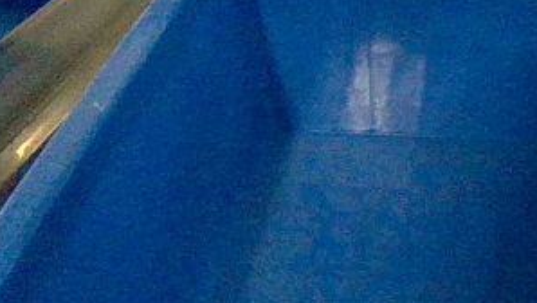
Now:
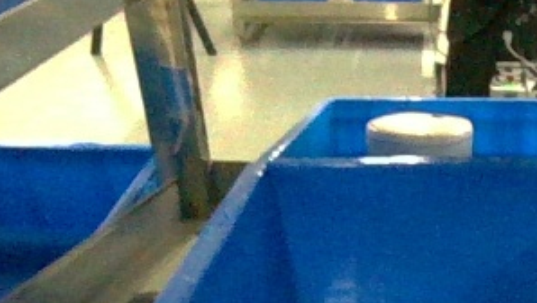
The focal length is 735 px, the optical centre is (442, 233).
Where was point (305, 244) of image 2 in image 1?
[286, 22]
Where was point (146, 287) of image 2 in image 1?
hidden
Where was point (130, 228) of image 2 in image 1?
out of view
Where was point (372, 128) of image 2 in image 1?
out of view
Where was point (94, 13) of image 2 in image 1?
out of view
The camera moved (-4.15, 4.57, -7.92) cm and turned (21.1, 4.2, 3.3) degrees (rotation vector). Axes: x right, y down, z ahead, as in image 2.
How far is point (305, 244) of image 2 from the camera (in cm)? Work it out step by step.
Same point in image 1: (286, 22)
Lens distortion: small
With the camera's turn undone = (286, 22) rotated by (-21.1, -4.2, -3.3) degrees = (230, 308)
Disparity in x = 230 - 305 = -75 px
Pixels from centre = 230 - 442 = -212 px
Depth = (focal length * move right - pixels from centre * move ahead) / disparity = (735 * (-4.15) - (-212) * (-7.92)) / (-75) = (-3050.25 - 1679.04) / (-75) = -4729.29 / (-75) = 63.1 cm
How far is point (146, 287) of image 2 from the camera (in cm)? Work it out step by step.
Same point in image 1: hidden, so can't triangulate
Estimated depth ≈ 88.9 cm
